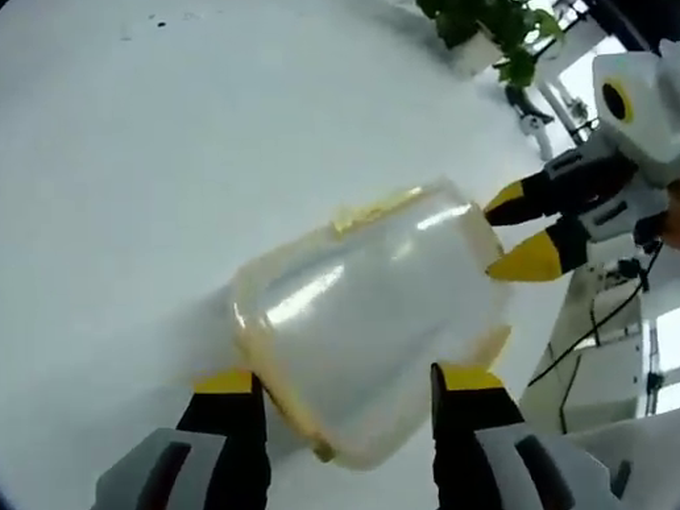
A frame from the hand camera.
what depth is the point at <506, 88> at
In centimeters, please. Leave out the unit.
58.8
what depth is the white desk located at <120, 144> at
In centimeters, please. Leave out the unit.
15.3
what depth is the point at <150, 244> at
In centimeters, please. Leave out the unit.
15.0
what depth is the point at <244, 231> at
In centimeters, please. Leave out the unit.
18.3
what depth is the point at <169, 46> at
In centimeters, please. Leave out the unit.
19.3
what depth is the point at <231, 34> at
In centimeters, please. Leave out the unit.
23.4
